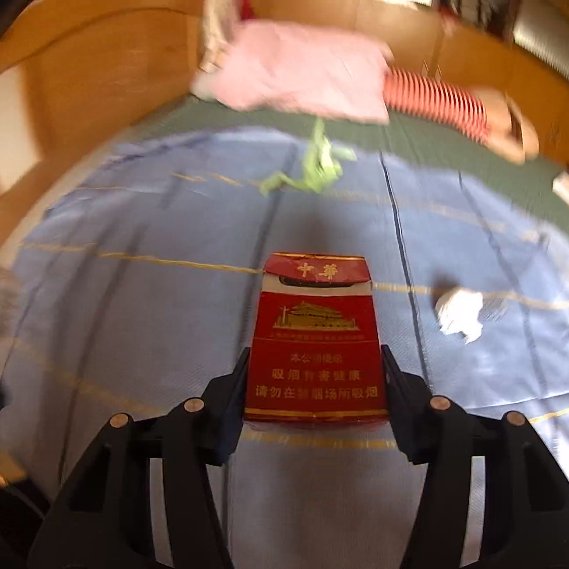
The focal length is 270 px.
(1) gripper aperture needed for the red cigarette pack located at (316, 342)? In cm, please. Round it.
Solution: 5 centimeters
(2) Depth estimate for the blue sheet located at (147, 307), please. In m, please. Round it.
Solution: 0.23 meters
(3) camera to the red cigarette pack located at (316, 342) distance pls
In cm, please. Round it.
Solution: 11 centimeters
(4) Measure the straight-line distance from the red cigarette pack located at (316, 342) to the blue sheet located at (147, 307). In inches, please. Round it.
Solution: 8 inches
